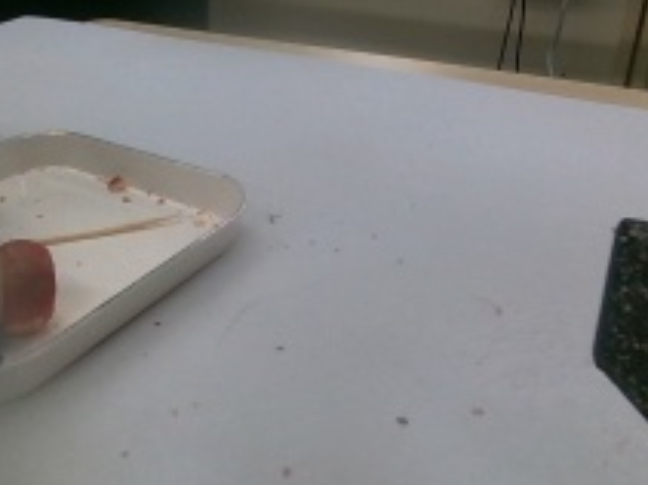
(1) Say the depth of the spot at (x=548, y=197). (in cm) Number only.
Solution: 31.1
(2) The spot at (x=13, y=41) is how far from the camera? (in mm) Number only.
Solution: 564
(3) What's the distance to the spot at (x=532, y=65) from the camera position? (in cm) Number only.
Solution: 147.7
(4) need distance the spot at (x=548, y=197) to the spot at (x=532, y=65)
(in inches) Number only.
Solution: 49.9
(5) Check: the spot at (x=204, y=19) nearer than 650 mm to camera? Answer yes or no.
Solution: no
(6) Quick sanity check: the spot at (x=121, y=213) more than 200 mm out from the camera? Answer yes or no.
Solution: yes
